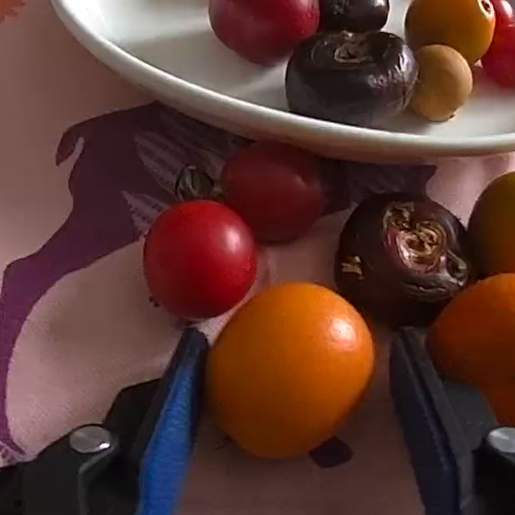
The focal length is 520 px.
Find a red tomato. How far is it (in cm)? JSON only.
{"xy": [200, 258], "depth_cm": 12.1}
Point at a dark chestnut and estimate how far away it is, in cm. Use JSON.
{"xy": [340, 76], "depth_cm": 15.6}
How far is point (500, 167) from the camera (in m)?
0.193
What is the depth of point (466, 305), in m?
0.113
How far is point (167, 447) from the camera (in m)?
0.082
